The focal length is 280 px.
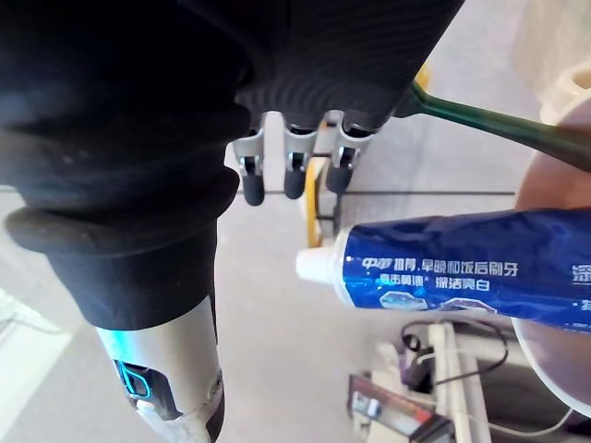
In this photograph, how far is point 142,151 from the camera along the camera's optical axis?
4.6cm

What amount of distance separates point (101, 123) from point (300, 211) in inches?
24.17

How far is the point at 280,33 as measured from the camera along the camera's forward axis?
0.06m

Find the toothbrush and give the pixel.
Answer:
(488,120)

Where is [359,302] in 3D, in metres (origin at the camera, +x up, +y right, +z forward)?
(-0.032, 0.031, 0.122)

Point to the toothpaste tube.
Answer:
(463, 271)

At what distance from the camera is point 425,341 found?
2.568 feet

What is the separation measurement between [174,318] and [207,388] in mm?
31

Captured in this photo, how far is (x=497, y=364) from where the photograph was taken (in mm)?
691

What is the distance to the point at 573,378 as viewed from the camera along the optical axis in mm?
130

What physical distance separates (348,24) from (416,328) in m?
0.91

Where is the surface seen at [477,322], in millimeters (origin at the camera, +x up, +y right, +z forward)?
(-251, 514, 754)

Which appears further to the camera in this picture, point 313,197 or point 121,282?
point 313,197

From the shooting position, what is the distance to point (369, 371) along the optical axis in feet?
3.32

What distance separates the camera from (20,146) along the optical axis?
0.04 metres

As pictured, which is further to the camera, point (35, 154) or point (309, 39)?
point (309, 39)

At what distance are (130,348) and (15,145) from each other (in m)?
0.05

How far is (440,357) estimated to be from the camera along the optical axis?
0.72 meters

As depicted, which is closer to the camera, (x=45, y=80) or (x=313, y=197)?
(x=45, y=80)
